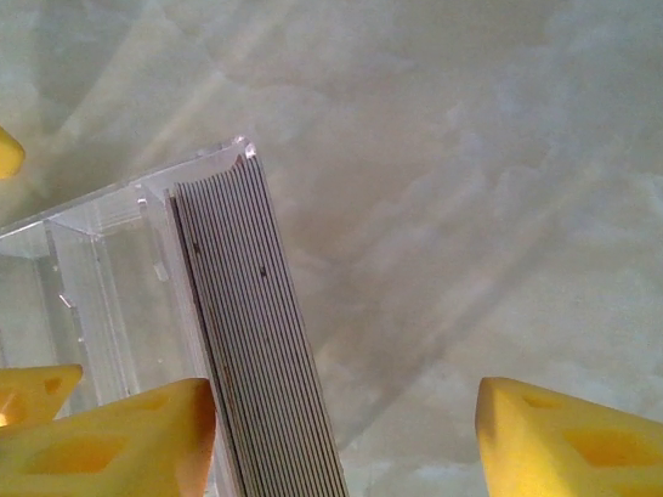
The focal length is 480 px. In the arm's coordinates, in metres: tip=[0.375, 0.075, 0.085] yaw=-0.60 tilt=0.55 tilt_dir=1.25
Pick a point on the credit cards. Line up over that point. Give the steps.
Credit cards: pixel (260, 339)
Spot straight below the gripper: (380, 340)
Error right in the image ≈ -0.017 m
Error up in the image ≈ 0.013 m
Image right, in the arm's axes = (cos(yaw), sin(yaw)) = (cos(-0.60), sin(-0.60)) = (0.825, -0.565)
Image up, in the arm's axes = (-sin(yaw), cos(yaw)) = (0.565, 0.825)
Move = error right × image right + error up × image up = -0.017 × (0.825, -0.565) + 0.013 × (0.565, 0.825) = (-0.007, 0.020) m
New position = tip + move = (0.375, 0.075) + (-0.007, 0.020) = (0.368, 0.095) m
Distance to move = √((-0.007)² + 0.020²) = 0.021 m
Lined up already (within 0.02 m)? 0.021 ≥ 0.02, so no
